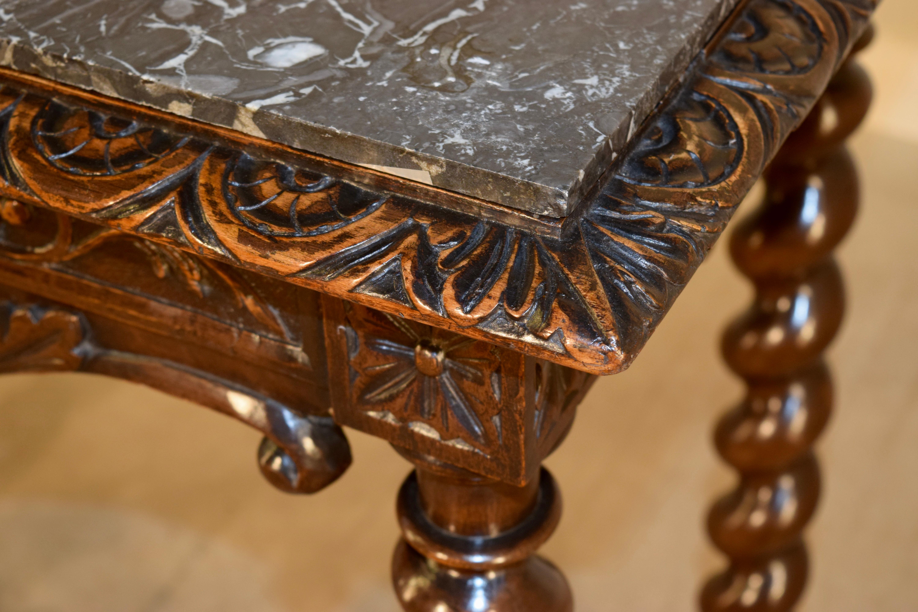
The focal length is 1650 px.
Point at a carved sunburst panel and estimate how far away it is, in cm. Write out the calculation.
Position in the image: (425, 380)
Edge pixels: (340, 330), (502, 424)
Apparent span = sqrt((502 - 340)^2 + (424 - 330)^2) = 187 px
Real span: about 6.5 cm
Distance = focal length * real span / apparent span = 1650 * 6.5 / 187 = 57.4 cm
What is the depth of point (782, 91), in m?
0.612
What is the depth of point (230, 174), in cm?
55.3
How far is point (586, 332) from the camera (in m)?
0.502
